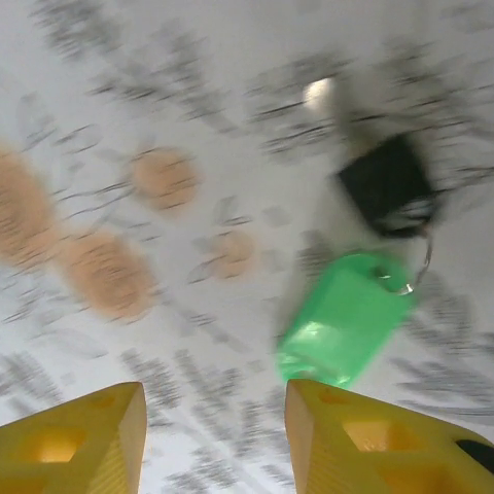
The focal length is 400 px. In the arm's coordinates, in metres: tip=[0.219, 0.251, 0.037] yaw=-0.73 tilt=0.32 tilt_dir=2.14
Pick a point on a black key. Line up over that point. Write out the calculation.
Black key: at (390, 185)
Spot straight below the gripper: (242, 336)
Gap right in the image: about 0.033 m
Gap up in the image: about 0.047 m
Image right, in the arm's axes = (cos(yaw), sin(yaw)) = (cos(-0.73), sin(-0.73)) = (0.745, -0.667)
Image up, in the arm's axes = (-sin(yaw), cos(yaw)) = (0.667, 0.745)
Move = gap right * image right + gap up * image up = 0.033 * (0.745, -0.667) + 0.047 * (0.667, 0.745) = (0.056, 0.013) m
Target = tip + move = (0.219, 0.251) + (0.056, 0.013) = (0.275, 0.264) m
Length of the move = sqrt(0.056^2 + 0.013^2) = 0.057 m
Lined up to begin with (within 0.02 m)? 0.057 >= 0.02, so no
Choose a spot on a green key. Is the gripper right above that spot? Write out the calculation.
Green key: at (344, 322)
Spot straight below the gripper: (242, 336)
Gap right in the image: about 0.027 m
Gap up in the image: about 0.012 m
Image right, in the arm's axes = (cos(yaw), sin(yaw)) = (cos(-0.73), sin(-0.73)) = (0.745, -0.667)
Image up, in the arm's axes = (-sin(yaw), cos(yaw)) = (0.667, 0.745)
Move = gap right * image right + gap up * image up = 0.027 * (0.745, -0.667) + 0.012 * (0.667, 0.745) = (0.028, -0.009) m
Target = tip + move = (0.219, 0.251) + (0.028, -0.009) = (0.247, 0.242) m
Length of the move = sqrt(0.028^2 + (-0.009)^2) = 0.029 m
Lined up (within 0.02 m)? 0.029 >= 0.02, so no
